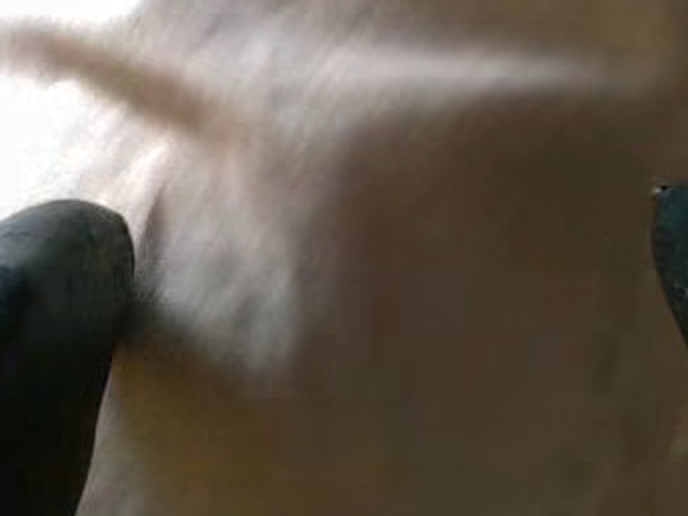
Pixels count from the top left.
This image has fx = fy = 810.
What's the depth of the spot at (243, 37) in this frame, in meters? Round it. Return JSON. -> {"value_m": 0.11}
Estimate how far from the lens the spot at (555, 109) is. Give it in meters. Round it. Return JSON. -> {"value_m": 0.11}
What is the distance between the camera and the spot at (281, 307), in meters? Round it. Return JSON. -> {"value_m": 0.10}
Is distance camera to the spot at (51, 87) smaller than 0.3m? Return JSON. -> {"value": true}
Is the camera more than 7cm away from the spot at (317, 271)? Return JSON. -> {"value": true}
